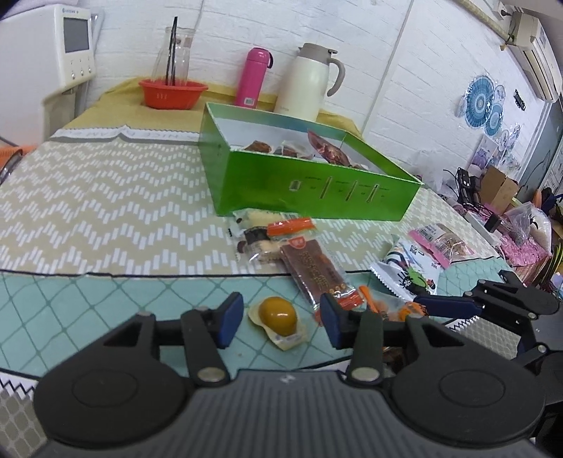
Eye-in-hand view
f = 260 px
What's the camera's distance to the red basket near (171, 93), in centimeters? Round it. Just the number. 49
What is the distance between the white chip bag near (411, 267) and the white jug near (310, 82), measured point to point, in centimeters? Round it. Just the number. 61
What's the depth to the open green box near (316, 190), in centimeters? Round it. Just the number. 27
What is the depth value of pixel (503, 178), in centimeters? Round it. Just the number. 117
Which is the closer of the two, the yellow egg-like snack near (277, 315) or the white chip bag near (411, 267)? yellow egg-like snack
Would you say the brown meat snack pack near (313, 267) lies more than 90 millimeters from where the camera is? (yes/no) Yes.
